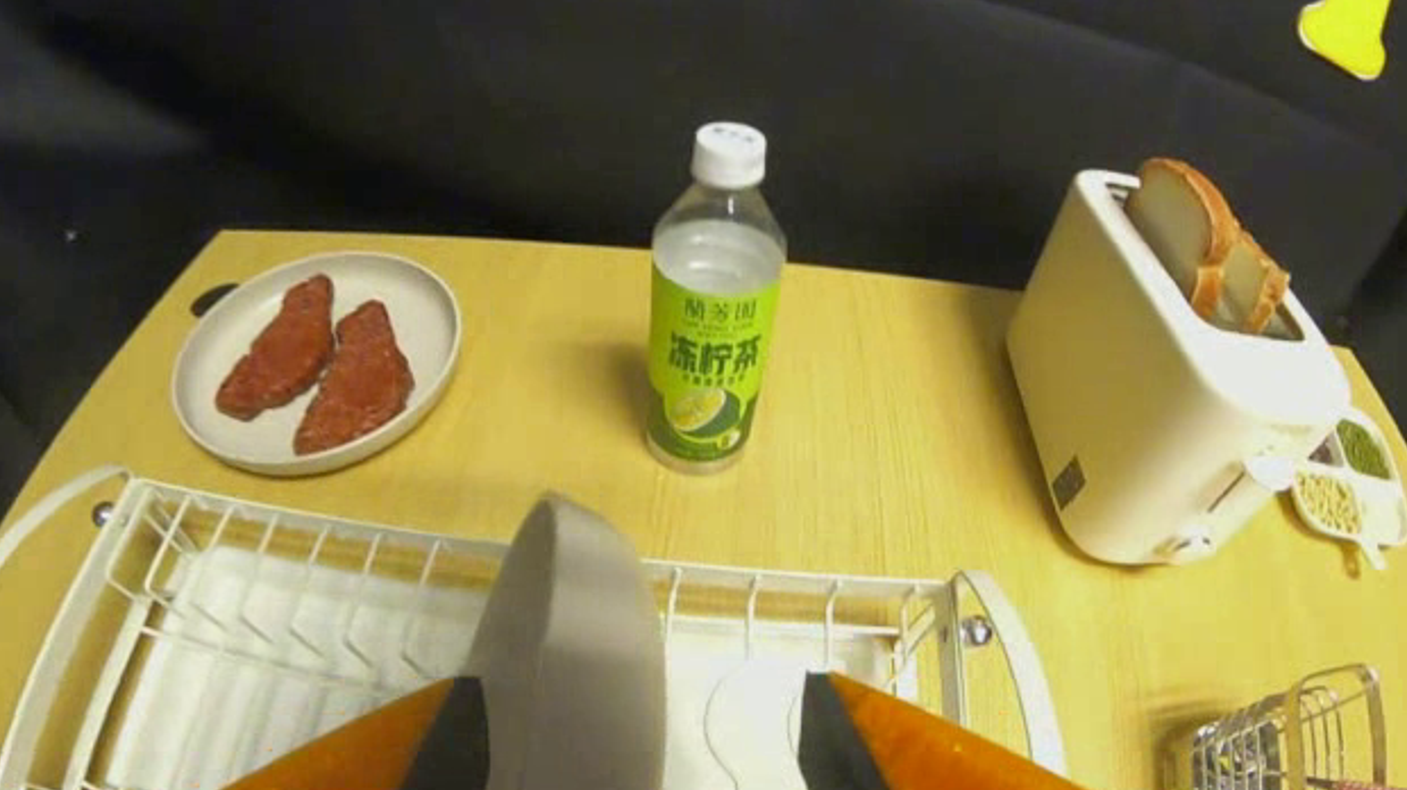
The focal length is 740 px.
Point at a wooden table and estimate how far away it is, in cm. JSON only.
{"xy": [908, 427], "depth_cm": 42.9}
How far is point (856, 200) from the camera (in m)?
0.577
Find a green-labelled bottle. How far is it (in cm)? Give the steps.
Location: (715, 314)
Edge pixels: (651, 294), (780, 297)
Size in the image = sqrt((780 - 651)**2 + (297 - 294)**2) = 129 px
True size ~ 5.7 cm
Distance from the camera = focal length * true size / size in the image = 740 * 5.7 / 129 = 32.7 cm
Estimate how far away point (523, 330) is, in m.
0.484
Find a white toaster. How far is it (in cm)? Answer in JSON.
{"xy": [1147, 393], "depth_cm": 30.4}
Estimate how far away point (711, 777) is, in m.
0.275
